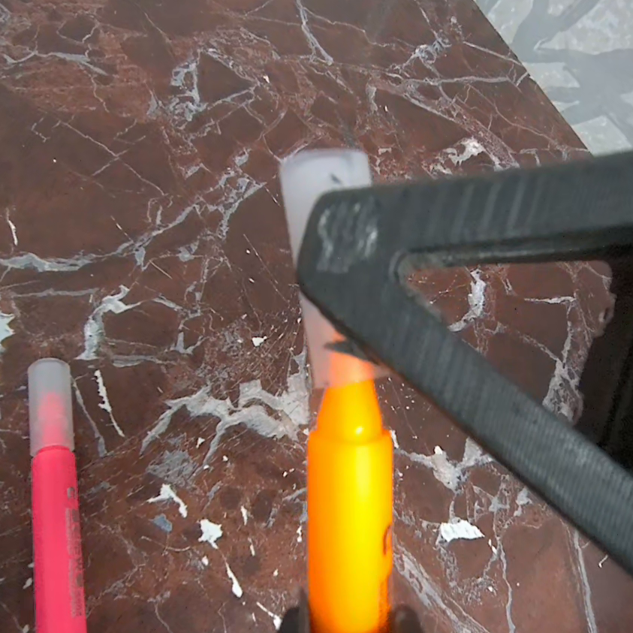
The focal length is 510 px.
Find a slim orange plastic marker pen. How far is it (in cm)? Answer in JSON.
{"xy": [348, 453], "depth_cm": 7.8}
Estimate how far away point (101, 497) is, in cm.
21.0
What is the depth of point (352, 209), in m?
0.075
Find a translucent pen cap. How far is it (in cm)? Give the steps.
Position in the image: (48, 375)
Opposite edges: (48, 358), (52, 446)
Size in the image = √((52 - 48)² + (446 - 358)²) = 88 px
Real size ≈ 3.5 cm
Depth = focal length · real size / size in the image = 510 · 3.5 / 88 = 20.3 cm
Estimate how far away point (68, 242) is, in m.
0.251
